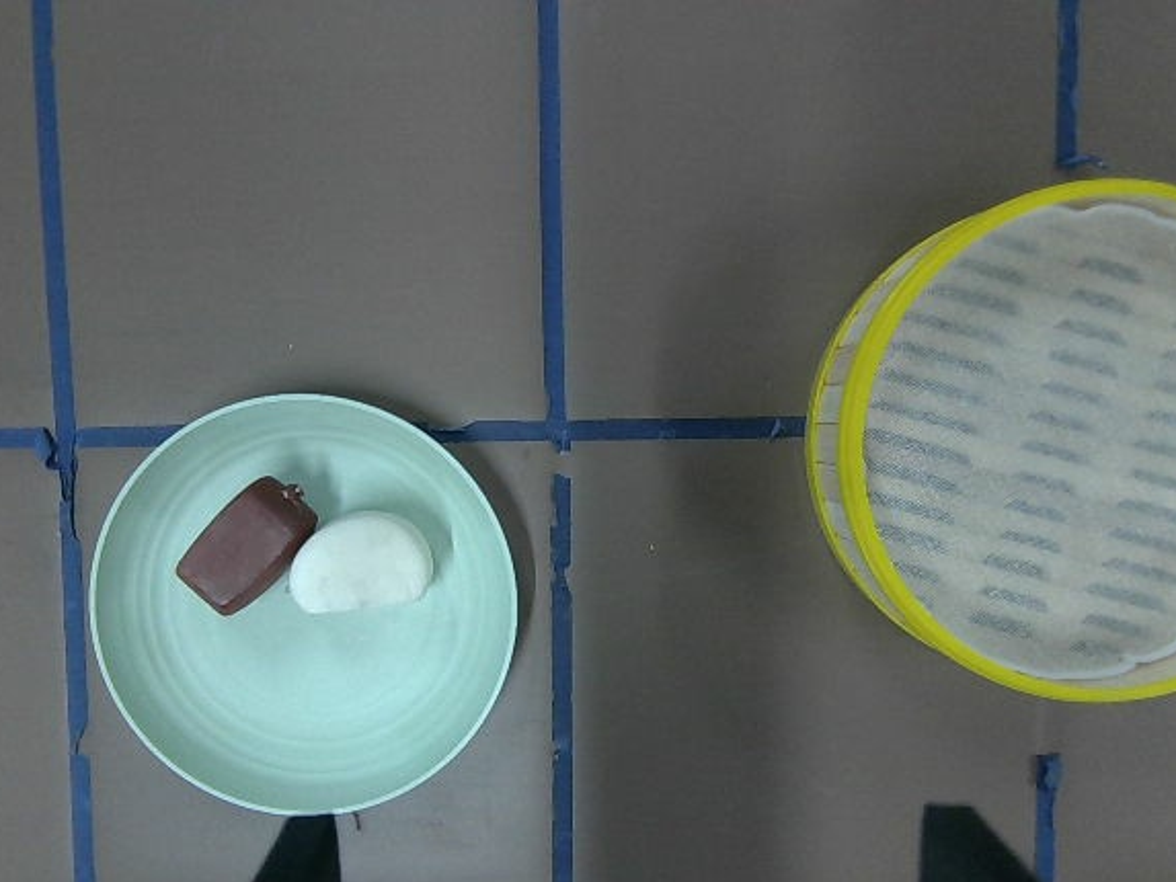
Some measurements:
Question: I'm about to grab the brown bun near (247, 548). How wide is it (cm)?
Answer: approximately 4.0 centimetres

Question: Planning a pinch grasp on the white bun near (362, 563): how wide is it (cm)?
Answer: approximately 4.4 centimetres

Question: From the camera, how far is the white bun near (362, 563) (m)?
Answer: approximately 0.432 metres

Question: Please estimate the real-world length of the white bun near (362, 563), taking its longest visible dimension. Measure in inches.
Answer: approximately 2.5 inches

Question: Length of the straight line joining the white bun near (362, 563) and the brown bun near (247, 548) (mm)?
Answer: approximately 52 millimetres

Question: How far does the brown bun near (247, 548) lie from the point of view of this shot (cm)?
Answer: approximately 42.9 centimetres

